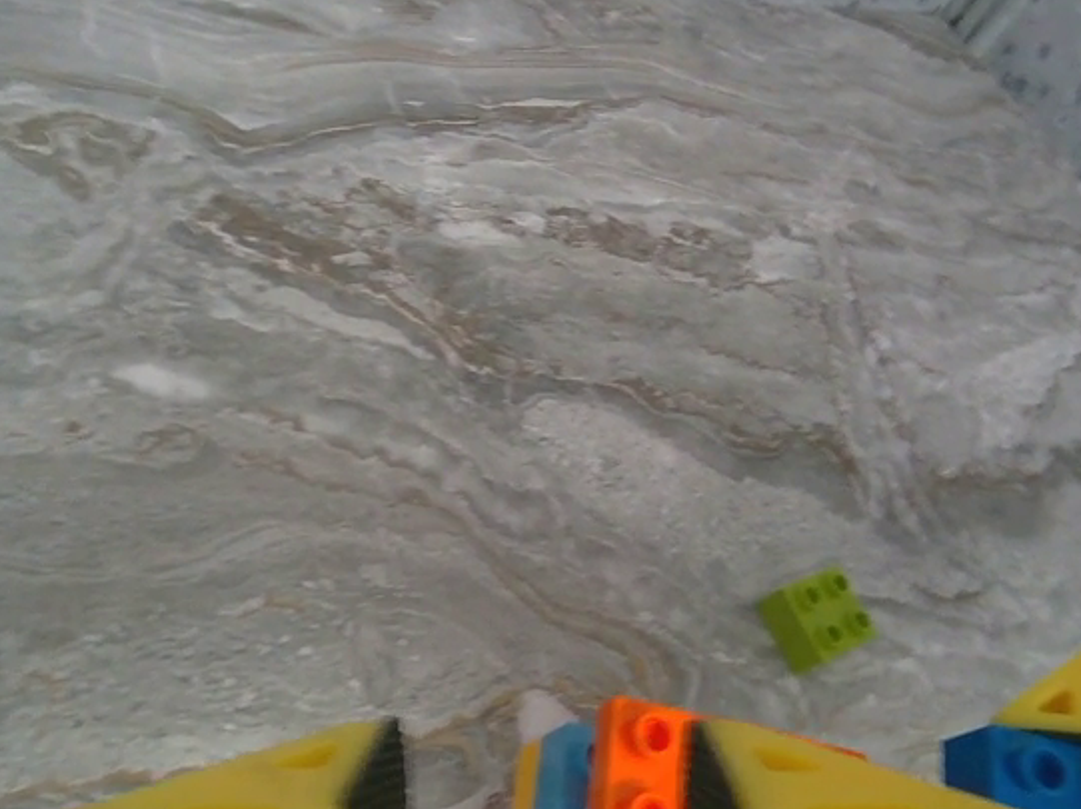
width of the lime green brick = 0.036m.
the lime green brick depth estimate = 0.300m.
